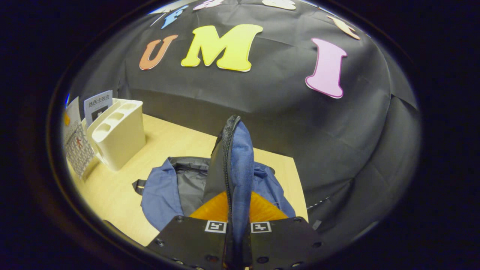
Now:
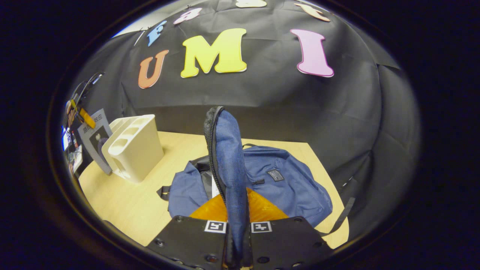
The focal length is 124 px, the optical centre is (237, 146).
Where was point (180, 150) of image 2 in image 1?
[163, 141]
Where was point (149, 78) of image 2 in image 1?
[150, 60]
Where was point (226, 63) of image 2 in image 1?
[230, 60]
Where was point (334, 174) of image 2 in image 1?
[311, 192]
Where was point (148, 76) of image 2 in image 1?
[150, 58]
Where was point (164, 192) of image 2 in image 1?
[139, 186]
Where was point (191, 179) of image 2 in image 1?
[167, 178]
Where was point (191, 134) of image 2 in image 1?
[178, 125]
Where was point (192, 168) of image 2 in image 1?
[169, 166]
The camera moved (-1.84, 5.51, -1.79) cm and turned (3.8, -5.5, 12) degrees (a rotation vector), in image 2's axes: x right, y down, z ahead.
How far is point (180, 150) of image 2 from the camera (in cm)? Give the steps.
Same point in image 1: (163, 141)
Lens distortion: too large to triangulate
Estimated depth ≈ 49.7 cm
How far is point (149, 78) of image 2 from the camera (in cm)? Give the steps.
Same point in image 1: (150, 60)
Lens distortion: too large to triangulate
Estimated depth ≈ 54.7 cm
